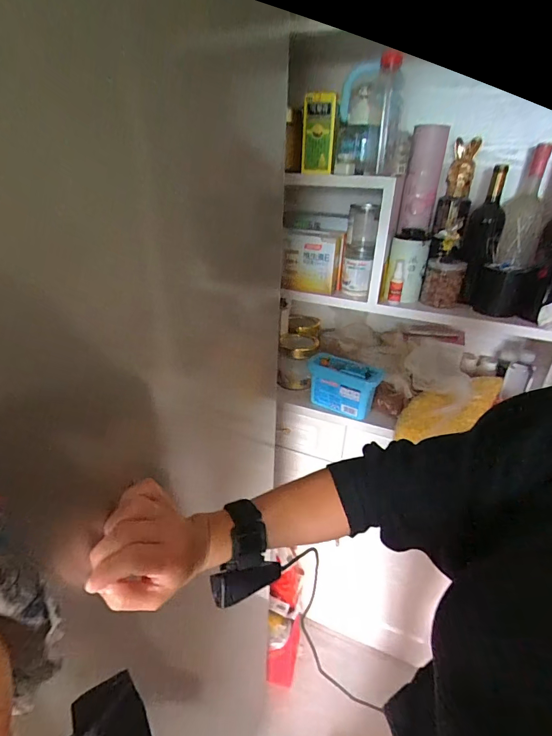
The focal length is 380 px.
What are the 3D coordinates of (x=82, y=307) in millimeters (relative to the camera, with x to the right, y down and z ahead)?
(-537, -168, 1063)

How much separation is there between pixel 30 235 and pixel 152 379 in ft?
1.670

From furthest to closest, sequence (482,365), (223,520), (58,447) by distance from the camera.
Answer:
1. (58,447)
2. (482,365)
3. (223,520)

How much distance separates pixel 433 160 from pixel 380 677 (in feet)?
4.743

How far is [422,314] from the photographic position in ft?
2.879

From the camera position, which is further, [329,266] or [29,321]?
[29,321]

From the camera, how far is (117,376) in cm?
120.4

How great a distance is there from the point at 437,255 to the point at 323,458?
56.5 centimetres

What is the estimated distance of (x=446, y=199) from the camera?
0.861m

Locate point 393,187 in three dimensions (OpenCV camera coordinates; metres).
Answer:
(0.241, -0.371, 0.787)

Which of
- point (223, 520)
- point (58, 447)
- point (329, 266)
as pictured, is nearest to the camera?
point (223, 520)

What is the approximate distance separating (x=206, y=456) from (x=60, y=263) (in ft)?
2.192

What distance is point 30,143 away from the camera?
0.666 m

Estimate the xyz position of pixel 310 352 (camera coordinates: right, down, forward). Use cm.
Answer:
(8.8, -4.1, 99.4)

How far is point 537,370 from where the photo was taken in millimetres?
854

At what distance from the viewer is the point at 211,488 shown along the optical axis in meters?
1.240

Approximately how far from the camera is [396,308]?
88.8 cm

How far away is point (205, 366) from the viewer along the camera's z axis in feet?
4.102

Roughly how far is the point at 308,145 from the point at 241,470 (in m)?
0.892

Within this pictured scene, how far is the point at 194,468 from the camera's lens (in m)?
1.228

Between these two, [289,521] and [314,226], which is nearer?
[289,521]

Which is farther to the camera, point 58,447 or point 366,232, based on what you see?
point 58,447

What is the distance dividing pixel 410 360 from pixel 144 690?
1170 millimetres
